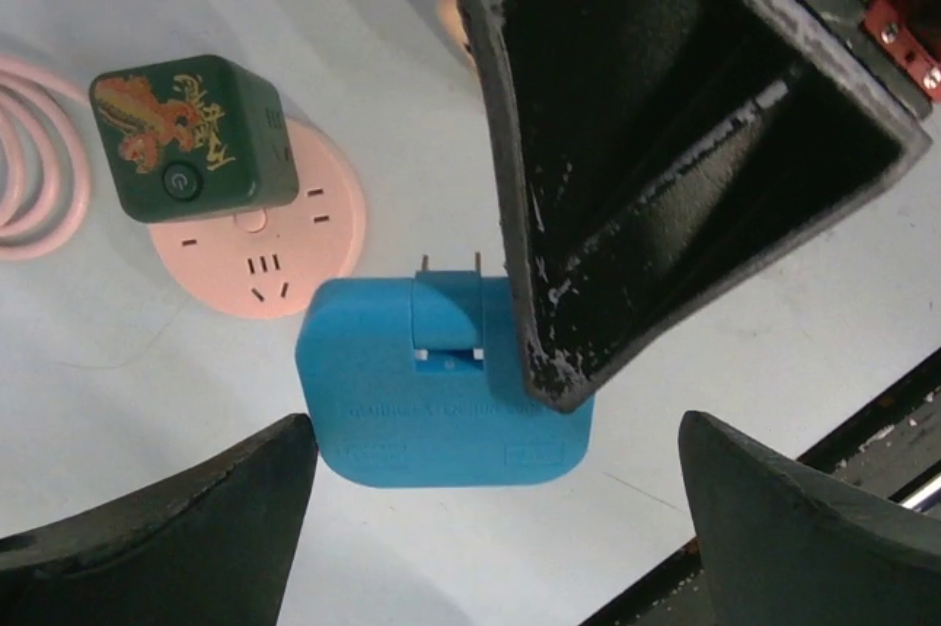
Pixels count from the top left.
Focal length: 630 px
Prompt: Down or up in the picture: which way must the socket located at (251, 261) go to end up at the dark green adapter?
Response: up

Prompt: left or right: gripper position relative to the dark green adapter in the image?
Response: right

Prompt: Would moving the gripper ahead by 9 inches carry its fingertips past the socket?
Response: yes

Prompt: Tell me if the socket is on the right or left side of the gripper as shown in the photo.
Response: left

